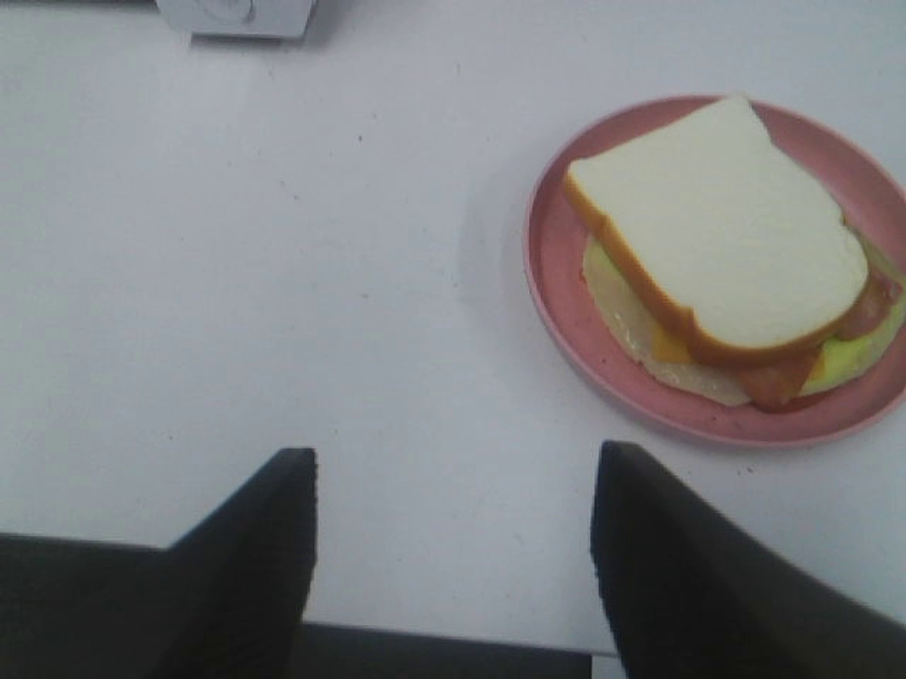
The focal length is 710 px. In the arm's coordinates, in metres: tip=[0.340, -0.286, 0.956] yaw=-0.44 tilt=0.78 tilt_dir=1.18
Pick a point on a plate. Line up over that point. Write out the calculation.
Plate: at (538, 270)
Spot straight below the gripper: (464, 577)
Error right in the image ≈ 0.042 m
Error up in the image ≈ 0.151 m
Image right, in the arm's axes = (cos(yaw), sin(yaw)) = (cos(-0.44), sin(-0.44)) = (0.905, -0.426)
Image up, in the arm's axes = (-sin(yaw), cos(yaw)) = (0.426, 0.905)
Move = error right * image right + error up * image up = 0.042 * (0.905, -0.426) + 0.151 * (0.426, 0.905) = (0.102, 0.119) m
New position = tip + move = (0.340, -0.286) + (0.102, 0.119) = (0.442, -0.167) m
Distance to move = sqrt(0.102^2 + 0.119^2) = 0.157 m
Lined up already (within 0.02 m)? 0.157 >= 0.02, so no
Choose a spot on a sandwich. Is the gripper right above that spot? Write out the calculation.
Sandwich: at (715, 228)
Spot straight below the gripper: (464, 577)
Error right in the image ≈ 0.120 m
Error up in the image ≈ 0.151 m
Image right, in the arm's axes = (cos(yaw), sin(yaw)) = (cos(-0.44), sin(-0.44)) = (0.905, -0.426)
Image up, in the arm's axes = (-sin(yaw), cos(yaw)) = (0.426, 0.905)
Move = error right * image right + error up * image up = 0.120 * (0.905, -0.426) + 0.151 * (0.426, 0.905) = (0.173, 0.086) m
New position = tip + move = (0.340, -0.286) + (0.173, 0.086) = (0.513, -0.200) m
Distance to move = sqrt(0.173^2 + 0.086^2) = 0.193 m
Lined up (within 0.02 m)? 0.193 >= 0.02, so no
